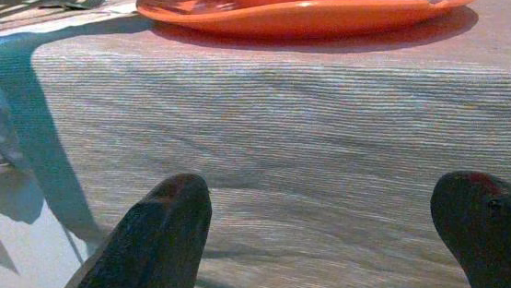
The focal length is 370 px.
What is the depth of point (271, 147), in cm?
17.8
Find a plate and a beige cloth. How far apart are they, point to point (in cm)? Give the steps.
Plate: at (408, 0), depth ≈ 15.6 cm
Beige cloth: at (322, 144), depth ≈ 16.8 cm
Difference in the image plane ≈ 7.0 cm
Depth difference = 16.8 − 15.6 = 1.2 cm
Distance = √(difference in the image plane² + depth difference²) = √(7.0² + 1.2²) = 7.1 cm
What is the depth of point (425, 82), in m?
0.141
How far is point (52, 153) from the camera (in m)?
0.223
